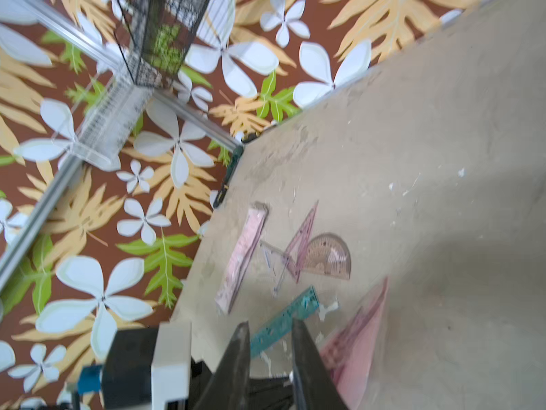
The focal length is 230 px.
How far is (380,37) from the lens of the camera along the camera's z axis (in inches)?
16.31

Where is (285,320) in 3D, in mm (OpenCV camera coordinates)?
(18, 159, 339)

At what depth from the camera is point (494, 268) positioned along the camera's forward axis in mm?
190

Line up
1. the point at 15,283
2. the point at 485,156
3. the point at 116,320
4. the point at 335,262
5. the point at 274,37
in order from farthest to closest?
1. the point at 116,320
2. the point at 15,283
3. the point at 274,37
4. the point at 335,262
5. the point at 485,156

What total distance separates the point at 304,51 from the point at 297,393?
1.785ft

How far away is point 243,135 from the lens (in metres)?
0.851

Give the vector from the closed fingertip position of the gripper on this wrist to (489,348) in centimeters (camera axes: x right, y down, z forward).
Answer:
(16.2, 4.9, 7.9)

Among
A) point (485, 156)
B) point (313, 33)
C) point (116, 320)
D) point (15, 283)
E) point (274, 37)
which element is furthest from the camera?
point (116, 320)

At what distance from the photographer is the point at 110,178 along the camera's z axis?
0.673 metres

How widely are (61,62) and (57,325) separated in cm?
65.9

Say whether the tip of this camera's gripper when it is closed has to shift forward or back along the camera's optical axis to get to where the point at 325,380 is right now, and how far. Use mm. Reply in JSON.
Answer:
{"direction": "back", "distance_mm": 29}

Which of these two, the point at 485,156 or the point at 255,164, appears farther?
the point at 255,164

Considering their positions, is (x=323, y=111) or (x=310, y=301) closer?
(x=310, y=301)

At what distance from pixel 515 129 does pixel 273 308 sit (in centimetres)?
34.9

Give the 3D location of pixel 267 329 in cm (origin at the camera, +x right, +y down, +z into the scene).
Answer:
(-0.9, 18.1, 36.0)

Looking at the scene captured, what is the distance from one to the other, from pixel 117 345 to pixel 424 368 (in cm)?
23.5

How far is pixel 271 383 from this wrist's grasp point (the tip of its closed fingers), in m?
0.126

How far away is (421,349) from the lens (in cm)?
20.5

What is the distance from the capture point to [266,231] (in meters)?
0.478

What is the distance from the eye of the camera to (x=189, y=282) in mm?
705

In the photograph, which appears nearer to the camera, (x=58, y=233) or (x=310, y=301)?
(x=310, y=301)

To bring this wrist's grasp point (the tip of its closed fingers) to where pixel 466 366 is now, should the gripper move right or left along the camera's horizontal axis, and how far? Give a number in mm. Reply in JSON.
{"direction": "right", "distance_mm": 150}

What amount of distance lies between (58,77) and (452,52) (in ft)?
2.908

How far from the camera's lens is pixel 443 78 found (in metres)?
0.301

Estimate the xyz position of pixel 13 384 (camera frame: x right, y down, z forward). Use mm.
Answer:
(-619, 397, 535)

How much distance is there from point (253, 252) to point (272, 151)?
26.4 centimetres

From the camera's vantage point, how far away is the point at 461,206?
0.226 meters
